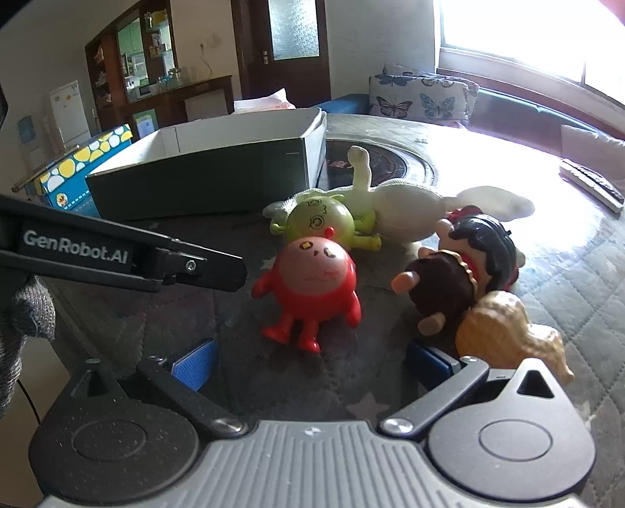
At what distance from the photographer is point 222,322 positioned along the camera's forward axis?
0.181 m

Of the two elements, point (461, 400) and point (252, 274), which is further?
point (252, 274)

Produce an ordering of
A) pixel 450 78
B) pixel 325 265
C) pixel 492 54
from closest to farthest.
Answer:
1. pixel 325 265
2. pixel 450 78
3. pixel 492 54

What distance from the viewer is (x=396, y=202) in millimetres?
203

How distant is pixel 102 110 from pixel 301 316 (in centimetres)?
496.5

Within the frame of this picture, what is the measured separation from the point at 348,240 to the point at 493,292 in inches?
3.78

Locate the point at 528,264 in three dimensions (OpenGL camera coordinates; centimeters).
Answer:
(18.2, 0.6, -19.8)

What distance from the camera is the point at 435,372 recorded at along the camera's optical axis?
0.320 feet

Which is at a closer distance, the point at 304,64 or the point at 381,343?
the point at 381,343

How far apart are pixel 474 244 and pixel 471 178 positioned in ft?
0.813

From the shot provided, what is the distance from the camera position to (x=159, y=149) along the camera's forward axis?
16.29 inches

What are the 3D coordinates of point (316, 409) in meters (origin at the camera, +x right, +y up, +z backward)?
(0.002, -0.069, -0.134)

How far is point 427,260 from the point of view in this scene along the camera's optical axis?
0.146m

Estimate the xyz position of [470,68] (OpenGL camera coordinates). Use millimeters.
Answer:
(1310, 1700, -1729)

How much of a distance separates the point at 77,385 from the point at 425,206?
0.714 ft

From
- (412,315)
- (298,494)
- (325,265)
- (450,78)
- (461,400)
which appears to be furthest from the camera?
(450,78)

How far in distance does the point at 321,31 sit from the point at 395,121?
1.763m

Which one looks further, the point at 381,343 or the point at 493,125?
the point at 493,125

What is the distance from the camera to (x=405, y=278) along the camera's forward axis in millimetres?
147

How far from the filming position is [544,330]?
112 millimetres

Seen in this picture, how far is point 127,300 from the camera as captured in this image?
0.202 metres

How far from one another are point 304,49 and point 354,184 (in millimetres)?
2616

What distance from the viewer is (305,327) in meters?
0.152
